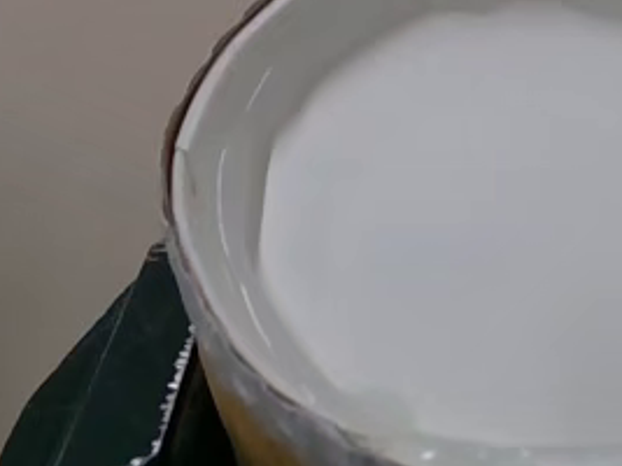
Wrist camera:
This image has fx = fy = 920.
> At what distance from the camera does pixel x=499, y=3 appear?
0.077 m.
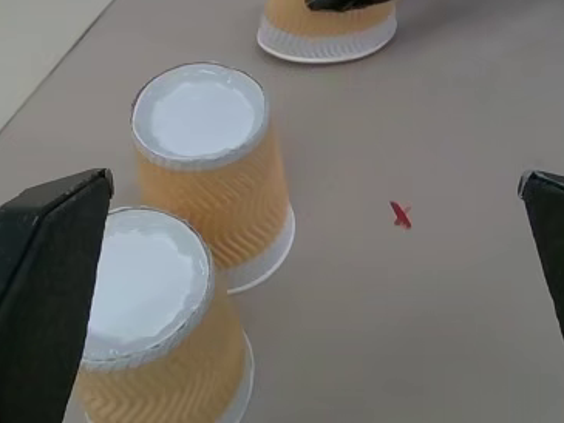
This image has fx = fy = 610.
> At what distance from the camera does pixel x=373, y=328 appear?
0.272 m.
